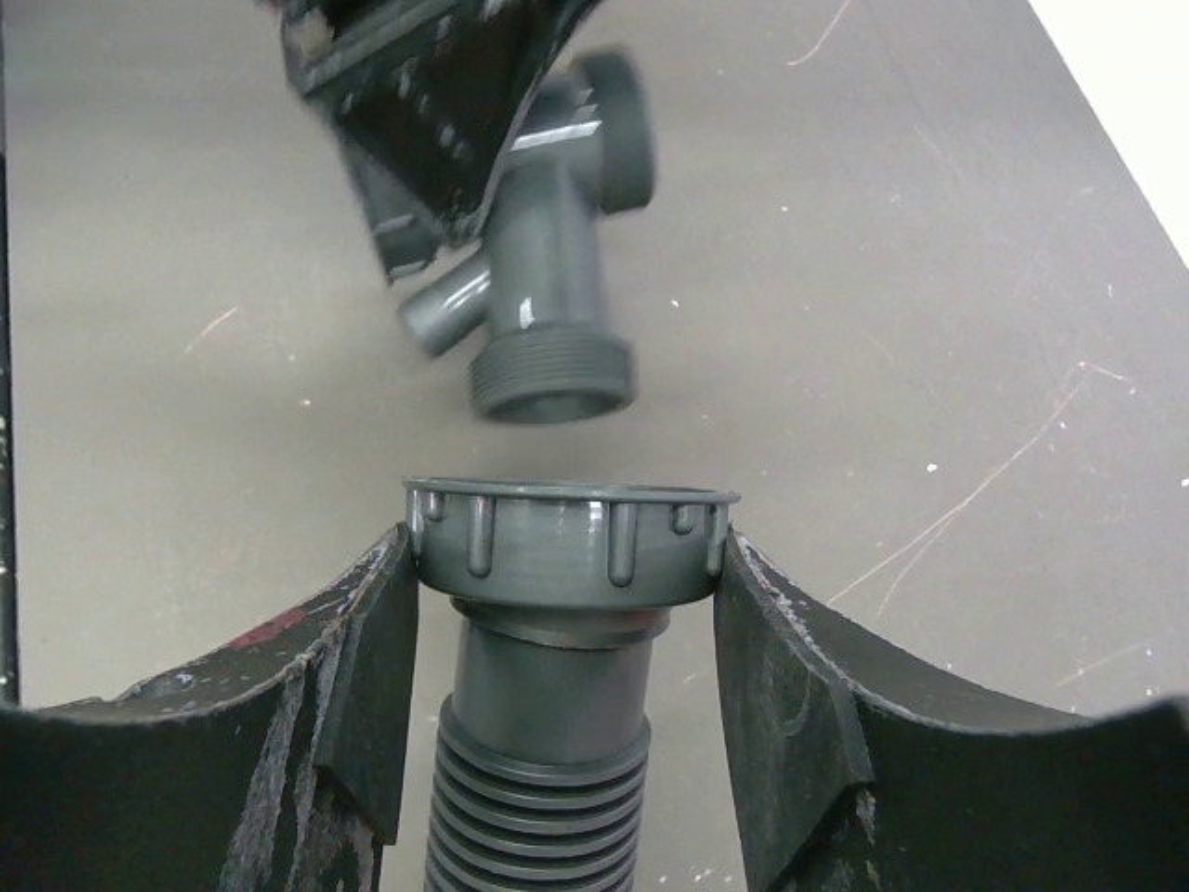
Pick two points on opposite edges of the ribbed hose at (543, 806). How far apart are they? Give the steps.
Physical size: about 4.1 cm
Edge pixels: (433, 794), (640, 817)
Apparent size = sqrt((640 - 433)^2 + (817 - 794)^2) = 208 px
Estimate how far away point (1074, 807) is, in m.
0.04
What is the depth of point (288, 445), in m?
0.29
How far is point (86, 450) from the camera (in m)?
0.27
